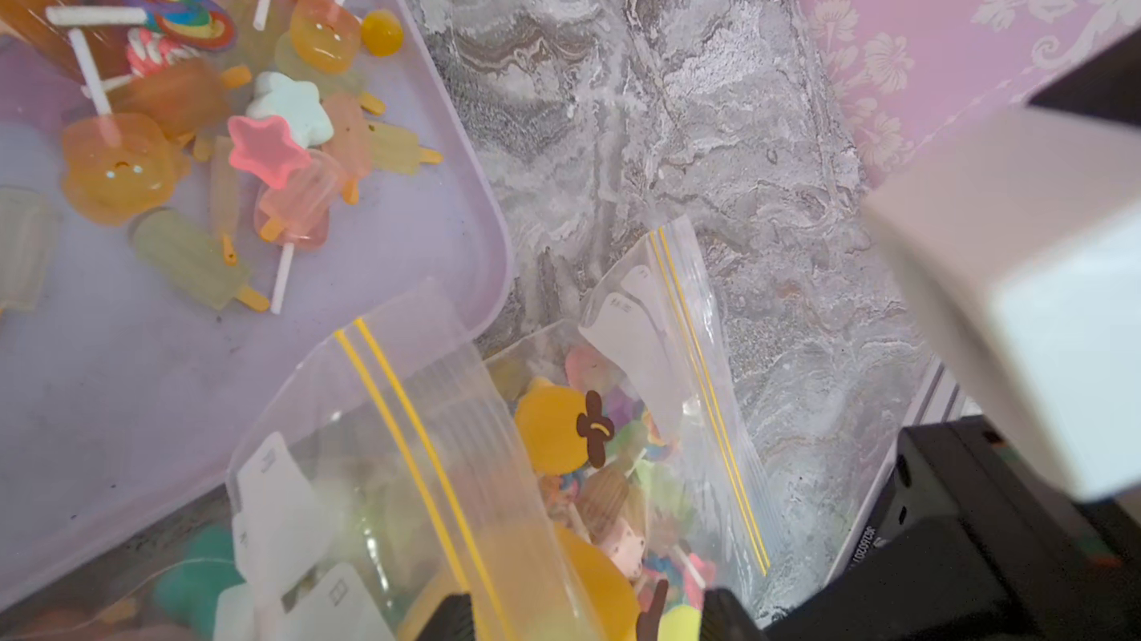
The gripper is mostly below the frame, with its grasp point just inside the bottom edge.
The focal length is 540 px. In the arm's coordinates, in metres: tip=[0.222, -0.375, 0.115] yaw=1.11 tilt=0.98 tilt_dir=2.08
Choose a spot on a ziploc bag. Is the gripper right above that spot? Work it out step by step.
Ziploc bag: at (615, 384)
Going straight down, the gripper lands at: (385, 558)
Error right in the picture ≈ 0.065 m
Error up in the picture ≈ 0.053 m
Picture right, in the arm's axes = (cos(yaw), sin(yaw)) = (cos(1.11), sin(1.11)) = (0.445, 0.896)
Picture up, in the arm's axes = (-sin(yaw), cos(yaw)) = (-0.896, 0.445)
Move = error right * picture right + error up * picture up = 0.065 * (0.445, 0.896) + 0.053 * (-0.896, 0.445) = (-0.019, 0.082) m
Goal = tip + move = (0.222, -0.375) + (-0.019, 0.082) = (0.203, -0.293) m
Distance to move = sqrt((-0.019)^2 + 0.082^2) = 0.084 m
Lined up (within 0.02 m)? 0.084 >= 0.02, so no
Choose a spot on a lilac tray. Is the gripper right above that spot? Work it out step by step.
Lilac tray: at (11, 450)
Going straight down, the gripper lands at: (385, 558)
Error right in the picture ≈ -0.088 m
Error up in the picture ≈ 0.029 m
Picture right, in the arm's axes = (cos(yaw), sin(yaw)) = (cos(1.11), sin(1.11)) = (0.445, 0.896)
Picture up, in the arm's axes = (-sin(yaw), cos(yaw)) = (-0.896, 0.445)
Move = error right * picture right + error up * picture up = -0.088 * (0.445, 0.896) + 0.029 * (-0.896, 0.445) = (-0.065, -0.066) m
Goal = tip + move = (0.222, -0.375) + (-0.065, -0.066) = (0.157, -0.441) m
Distance to move = sqrt((-0.065)^2 + (-0.066)^2) = 0.093 m
Lined up (within 0.02 m)? 0.093 >= 0.02, so no
